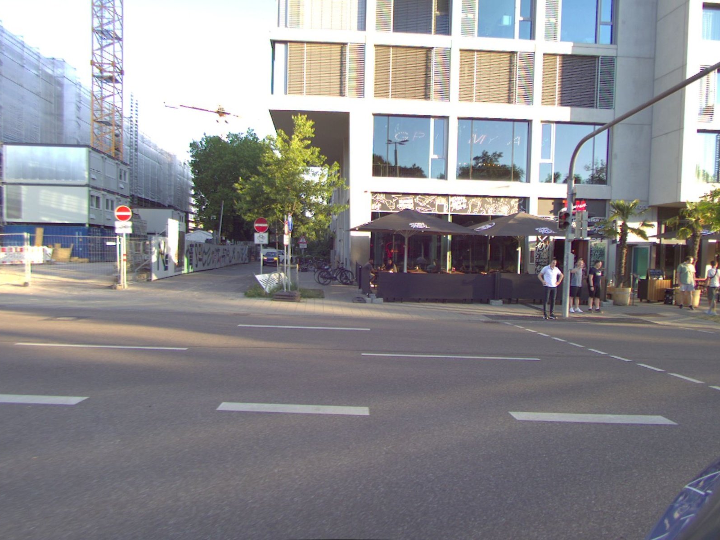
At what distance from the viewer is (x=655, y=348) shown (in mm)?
8829

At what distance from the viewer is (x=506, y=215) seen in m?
19.5

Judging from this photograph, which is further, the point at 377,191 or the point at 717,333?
the point at 377,191

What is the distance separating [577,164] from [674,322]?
533cm

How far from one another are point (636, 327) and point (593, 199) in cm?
1266

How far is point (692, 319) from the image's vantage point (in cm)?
1429

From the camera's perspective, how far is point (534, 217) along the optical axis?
18.6 meters

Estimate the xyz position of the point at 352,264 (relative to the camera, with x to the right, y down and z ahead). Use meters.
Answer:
(-0.38, -0.26, 21.82)

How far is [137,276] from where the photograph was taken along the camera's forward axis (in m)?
20.8

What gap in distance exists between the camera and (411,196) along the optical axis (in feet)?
72.8

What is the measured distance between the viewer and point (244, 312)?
1307 cm

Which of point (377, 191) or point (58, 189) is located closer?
point (377, 191)

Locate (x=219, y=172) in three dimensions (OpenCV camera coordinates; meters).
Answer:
(-24.75, -16.55, 77.27)

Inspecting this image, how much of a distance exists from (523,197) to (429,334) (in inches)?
602

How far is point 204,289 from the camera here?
1765 centimetres

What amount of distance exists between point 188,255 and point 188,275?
439 cm

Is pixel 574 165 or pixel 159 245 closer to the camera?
pixel 574 165

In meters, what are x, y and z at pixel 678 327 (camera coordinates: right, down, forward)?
(8.64, 1.49, 12.54)

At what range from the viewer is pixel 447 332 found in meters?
10.1

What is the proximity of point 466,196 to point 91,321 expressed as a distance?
17605 millimetres

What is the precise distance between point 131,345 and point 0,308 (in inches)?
295

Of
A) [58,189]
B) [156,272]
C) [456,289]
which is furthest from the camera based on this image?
[58,189]

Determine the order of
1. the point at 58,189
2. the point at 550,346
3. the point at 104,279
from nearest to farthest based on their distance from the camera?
1. the point at 550,346
2. the point at 104,279
3. the point at 58,189
